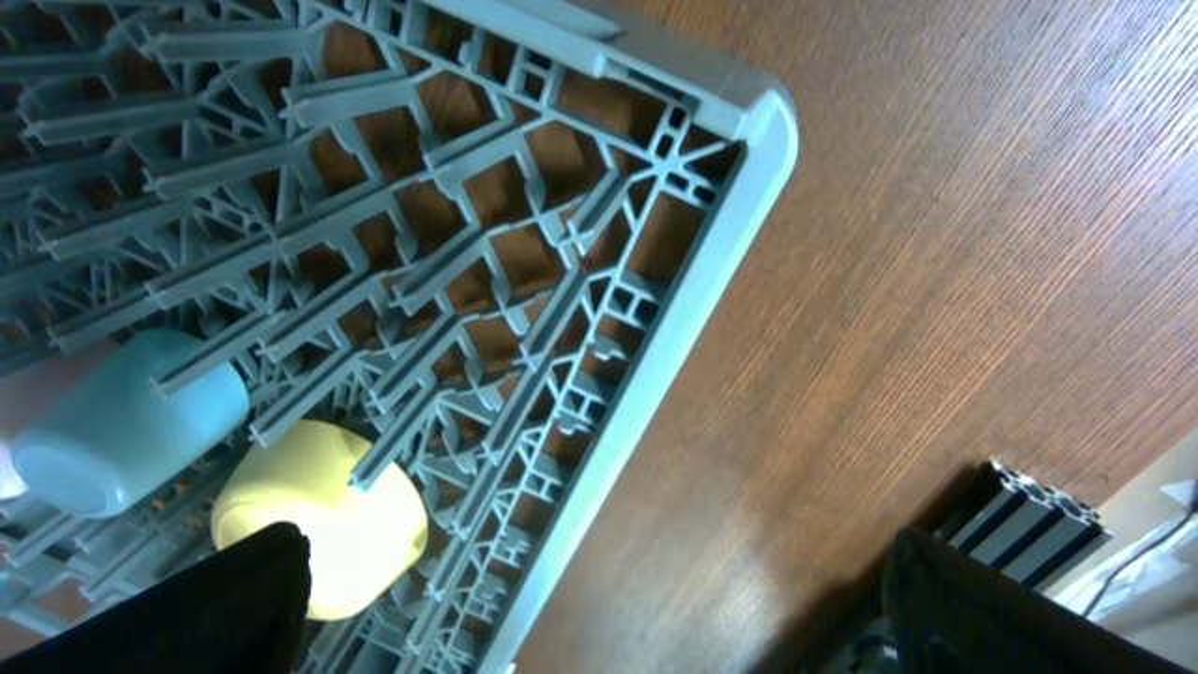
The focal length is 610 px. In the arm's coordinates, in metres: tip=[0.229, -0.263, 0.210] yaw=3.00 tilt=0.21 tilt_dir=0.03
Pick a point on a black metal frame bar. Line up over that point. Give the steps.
Black metal frame bar: at (1039, 515)
Where the gripper would land: (692, 212)
Offset right in the picture ≈ 0.179 m
Offset up in the picture ≈ -0.135 m
Picture right, in the arm's axes = (cos(yaw), sin(yaw)) = (cos(3.00), sin(3.00)) = (-0.990, 0.141)
Picture up, in the arm's axes = (-sin(yaw), cos(yaw)) = (-0.141, -0.990)
Move = offset right · picture right + offset up · picture up = 0.179 · (-0.990, 0.141) + (-0.135) · (-0.141, -0.990) = (-0.158, 0.159) m
Target = tip + move = (0.229, -0.263) + (-0.158, 0.159) = (0.071, -0.104) m
Length of the move = √((-0.158)² + 0.159²) = 0.224 m
Already lined up (within 0.02 m)? 0.224 ≥ 0.02, so no
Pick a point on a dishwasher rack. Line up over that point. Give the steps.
Dishwasher rack: at (712, 281)
Where the gripper would land: (692, 212)
Offset right in the picture ≈ 0.012 m
Offset up in the picture ≈ -0.028 m
Picture right, in the arm's axes = (cos(yaw), sin(yaw)) = (cos(3.00), sin(3.00)) = (-0.990, 0.141)
Picture up, in the arm's axes = (-sin(yaw), cos(yaw)) = (-0.141, -0.990)
Move = offset right · picture right + offset up · picture up = 0.012 · (-0.990, 0.141) + (-0.028) · (-0.141, -0.990) = (-0.008, 0.029) m
Target = tip + move = (0.229, -0.263) + (-0.008, 0.029) = (0.221, -0.234) m
Length of the move = √((-0.008)² + 0.029²) = 0.030 m
Already lined up (within 0.02 m)? 0.030 ≥ 0.02, so no
